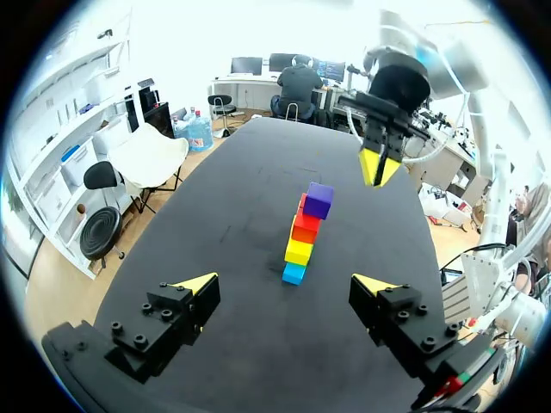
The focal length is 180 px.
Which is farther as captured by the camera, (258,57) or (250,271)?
(258,57)

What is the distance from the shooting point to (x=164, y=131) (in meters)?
1.390

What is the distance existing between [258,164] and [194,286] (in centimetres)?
44.8

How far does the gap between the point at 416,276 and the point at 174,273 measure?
0.480 m

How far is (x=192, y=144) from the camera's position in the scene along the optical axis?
1.844 meters

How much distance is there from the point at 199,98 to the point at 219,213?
257.7cm

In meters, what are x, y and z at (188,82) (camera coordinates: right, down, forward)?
(-1.250, -1.691, 1.698)

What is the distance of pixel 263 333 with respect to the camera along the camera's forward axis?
0.222 m

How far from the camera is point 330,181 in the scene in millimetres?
476

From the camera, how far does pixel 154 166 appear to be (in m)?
1.006

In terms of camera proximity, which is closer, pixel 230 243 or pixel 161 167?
pixel 230 243

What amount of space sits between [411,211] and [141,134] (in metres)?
1.679

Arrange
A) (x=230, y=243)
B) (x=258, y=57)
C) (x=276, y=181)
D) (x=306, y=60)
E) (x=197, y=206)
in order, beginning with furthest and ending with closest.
(x=258, y=57)
(x=306, y=60)
(x=276, y=181)
(x=197, y=206)
(x=230, y=243)

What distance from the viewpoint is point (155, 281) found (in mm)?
246

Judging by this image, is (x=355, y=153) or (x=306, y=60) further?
(x=306, y=60)

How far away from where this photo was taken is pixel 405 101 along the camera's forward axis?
5.97 inches

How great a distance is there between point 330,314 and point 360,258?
5.03 inches

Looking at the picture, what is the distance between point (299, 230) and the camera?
0.218 metres

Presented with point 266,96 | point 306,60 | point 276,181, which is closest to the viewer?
point 276,181

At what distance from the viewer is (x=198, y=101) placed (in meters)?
2.063

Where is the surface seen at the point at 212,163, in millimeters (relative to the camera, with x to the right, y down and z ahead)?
(-209, -138, 488)

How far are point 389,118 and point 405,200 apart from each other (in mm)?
377

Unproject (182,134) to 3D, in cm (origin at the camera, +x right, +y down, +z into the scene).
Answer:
(-114.6, -86.1, 170.1)
